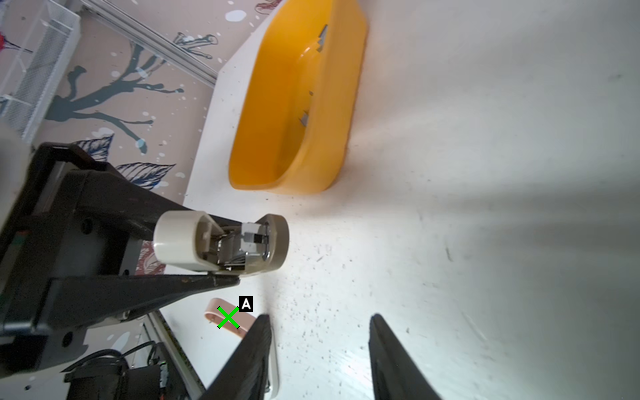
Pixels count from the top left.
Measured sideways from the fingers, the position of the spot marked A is 3.6 inches to the left.
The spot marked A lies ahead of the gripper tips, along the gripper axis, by 3.7 inches.
